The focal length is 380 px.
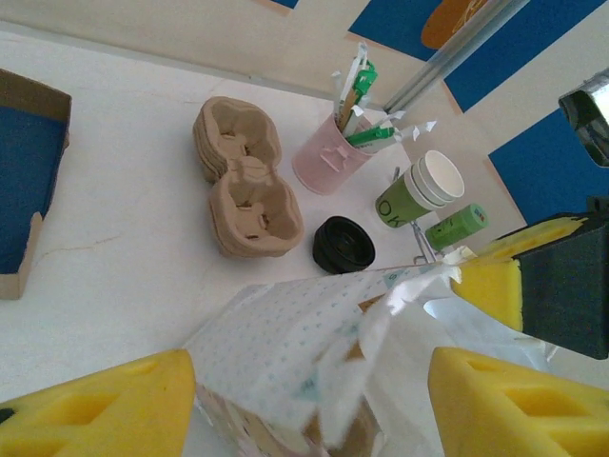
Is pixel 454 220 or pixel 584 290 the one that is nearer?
pixel 584 290

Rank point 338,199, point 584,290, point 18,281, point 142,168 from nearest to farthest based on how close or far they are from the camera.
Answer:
point 584,290
point 18,281
point 142,168
point 338,199

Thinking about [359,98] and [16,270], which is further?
[359,98]

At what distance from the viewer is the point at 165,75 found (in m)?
0.56

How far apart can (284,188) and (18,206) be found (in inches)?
11.04

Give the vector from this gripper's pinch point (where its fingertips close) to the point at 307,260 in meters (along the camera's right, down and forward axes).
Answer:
(0.002, 0.012, 0.449)

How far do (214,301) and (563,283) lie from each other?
0.35 metres

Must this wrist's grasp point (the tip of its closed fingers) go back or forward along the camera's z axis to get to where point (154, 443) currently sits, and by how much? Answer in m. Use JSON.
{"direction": "back", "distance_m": 0.021}

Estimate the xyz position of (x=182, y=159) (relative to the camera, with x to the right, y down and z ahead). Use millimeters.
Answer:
(-165, -92, 503)

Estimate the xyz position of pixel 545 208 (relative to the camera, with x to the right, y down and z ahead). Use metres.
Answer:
(0.458, -0.036, 0.706)

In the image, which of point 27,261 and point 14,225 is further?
point 14,225

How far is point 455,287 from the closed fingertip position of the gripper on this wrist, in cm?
12.3

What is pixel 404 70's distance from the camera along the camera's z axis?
0.84m

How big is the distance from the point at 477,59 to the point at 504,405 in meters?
0.89

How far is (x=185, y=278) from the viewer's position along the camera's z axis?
1.402ft

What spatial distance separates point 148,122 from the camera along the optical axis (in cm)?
50.0

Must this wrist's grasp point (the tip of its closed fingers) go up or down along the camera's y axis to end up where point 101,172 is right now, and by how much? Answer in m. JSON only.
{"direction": "up", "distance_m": 0.099}

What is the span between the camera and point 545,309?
0.543 feet

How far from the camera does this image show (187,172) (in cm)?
49.7

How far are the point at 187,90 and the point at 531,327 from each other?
549 millimetres

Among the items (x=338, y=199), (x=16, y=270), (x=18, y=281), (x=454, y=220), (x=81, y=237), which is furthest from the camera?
(x=454, y=220)

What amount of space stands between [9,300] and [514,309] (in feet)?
1.28

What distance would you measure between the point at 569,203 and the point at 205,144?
0.65 metres

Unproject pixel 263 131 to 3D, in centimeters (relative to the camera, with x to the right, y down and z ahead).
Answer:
(-5.7, -13.1, 51.2)

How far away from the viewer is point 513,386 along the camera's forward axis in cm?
7.0

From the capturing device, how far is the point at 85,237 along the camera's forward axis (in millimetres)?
387

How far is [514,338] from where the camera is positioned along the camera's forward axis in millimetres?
188
